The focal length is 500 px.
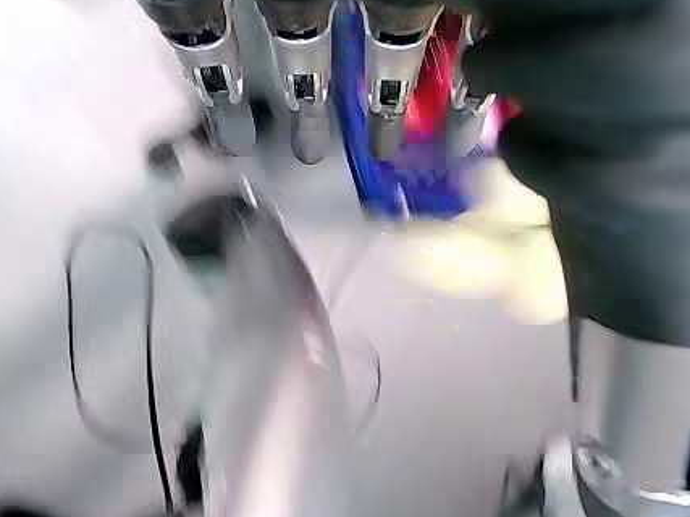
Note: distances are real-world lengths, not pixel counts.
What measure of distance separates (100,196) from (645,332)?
0.856 meters

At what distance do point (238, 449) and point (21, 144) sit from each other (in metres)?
0.652

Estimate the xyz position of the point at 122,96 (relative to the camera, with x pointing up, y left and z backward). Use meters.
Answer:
(0.228, 0.316, -0.741)

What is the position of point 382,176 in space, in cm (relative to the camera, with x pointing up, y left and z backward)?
(8.3, -3.9, -53.6)

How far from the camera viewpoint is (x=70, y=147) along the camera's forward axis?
75.4cm

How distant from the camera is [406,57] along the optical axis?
0.141 meters

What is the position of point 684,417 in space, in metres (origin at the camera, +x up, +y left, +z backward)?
(-0.019, -0.041, -0.061)

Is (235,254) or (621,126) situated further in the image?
(235,254)

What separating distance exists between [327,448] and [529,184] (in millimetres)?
285

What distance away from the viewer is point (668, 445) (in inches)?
2.49

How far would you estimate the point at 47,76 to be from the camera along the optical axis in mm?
702

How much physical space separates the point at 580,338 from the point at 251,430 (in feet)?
0.871

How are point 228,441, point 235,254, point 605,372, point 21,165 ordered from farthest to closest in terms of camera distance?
point 21,165 → point 235,254 → point 228,441 → point 605,372

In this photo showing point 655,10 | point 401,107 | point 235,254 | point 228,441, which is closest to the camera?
point 655,10

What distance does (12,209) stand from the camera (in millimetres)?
768

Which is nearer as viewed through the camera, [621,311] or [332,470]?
[621,311]

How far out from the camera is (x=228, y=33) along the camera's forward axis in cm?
12.5

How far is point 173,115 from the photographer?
2.544ft

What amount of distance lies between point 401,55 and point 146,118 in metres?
0.712

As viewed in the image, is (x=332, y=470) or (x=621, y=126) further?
(x=332, y=470)

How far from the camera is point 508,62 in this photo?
0.054 meters

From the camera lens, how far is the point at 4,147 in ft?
2.385

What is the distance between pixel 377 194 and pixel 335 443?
29.4 cm
